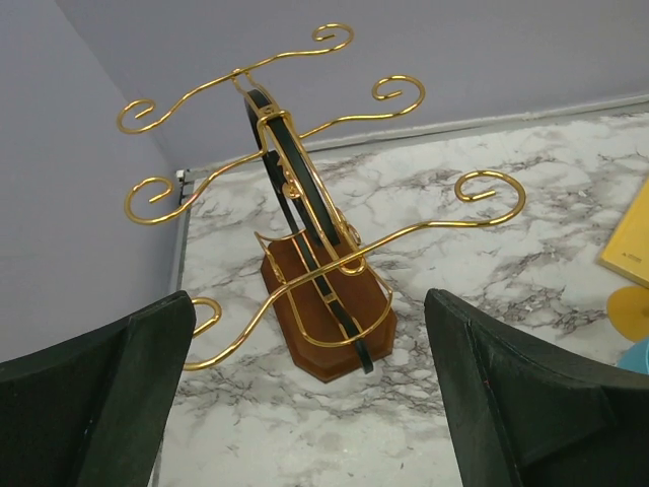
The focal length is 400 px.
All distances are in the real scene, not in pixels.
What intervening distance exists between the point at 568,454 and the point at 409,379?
0.424m

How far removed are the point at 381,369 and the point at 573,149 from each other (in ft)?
1.485

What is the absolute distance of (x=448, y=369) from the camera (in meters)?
0.123

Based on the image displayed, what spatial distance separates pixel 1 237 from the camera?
1.138ft

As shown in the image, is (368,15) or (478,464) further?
(368,15)

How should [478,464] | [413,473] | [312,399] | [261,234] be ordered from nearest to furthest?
[478,464] → [413,473] → [312,399] → [261,234]

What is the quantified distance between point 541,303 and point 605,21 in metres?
0.407

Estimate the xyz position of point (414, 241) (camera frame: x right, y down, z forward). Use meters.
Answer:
(0.121, -0.010, 0.561)

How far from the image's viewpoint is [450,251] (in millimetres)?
546

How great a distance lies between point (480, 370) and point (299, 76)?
0.572 m

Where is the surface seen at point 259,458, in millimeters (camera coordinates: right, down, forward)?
(-78, 235, 445)

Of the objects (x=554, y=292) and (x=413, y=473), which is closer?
(x=413, y=473)

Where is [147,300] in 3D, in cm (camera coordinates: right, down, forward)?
(-25.4, 7.3, 55.7)

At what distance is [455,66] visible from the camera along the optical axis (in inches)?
23.31

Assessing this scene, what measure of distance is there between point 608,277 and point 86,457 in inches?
22.80

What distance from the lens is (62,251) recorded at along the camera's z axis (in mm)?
415

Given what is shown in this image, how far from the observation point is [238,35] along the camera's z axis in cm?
52.8

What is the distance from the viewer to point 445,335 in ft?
0.414

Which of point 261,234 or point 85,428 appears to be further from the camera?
point 261,234

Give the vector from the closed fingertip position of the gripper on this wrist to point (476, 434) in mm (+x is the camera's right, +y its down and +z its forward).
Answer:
(45, 30, -47)

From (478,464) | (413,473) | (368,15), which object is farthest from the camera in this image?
(368,15)

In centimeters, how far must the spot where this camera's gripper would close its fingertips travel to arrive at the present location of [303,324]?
35.5

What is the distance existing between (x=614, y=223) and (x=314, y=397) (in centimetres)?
45.9

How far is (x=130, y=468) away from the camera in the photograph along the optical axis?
100 mm

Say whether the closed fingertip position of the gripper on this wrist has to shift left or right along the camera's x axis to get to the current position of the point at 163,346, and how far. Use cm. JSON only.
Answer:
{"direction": "left", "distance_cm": 4.3}

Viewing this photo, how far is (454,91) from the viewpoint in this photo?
628 millimetres

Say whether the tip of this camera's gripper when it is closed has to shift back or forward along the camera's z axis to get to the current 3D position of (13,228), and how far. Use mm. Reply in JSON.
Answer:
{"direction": "forward", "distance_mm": 211}
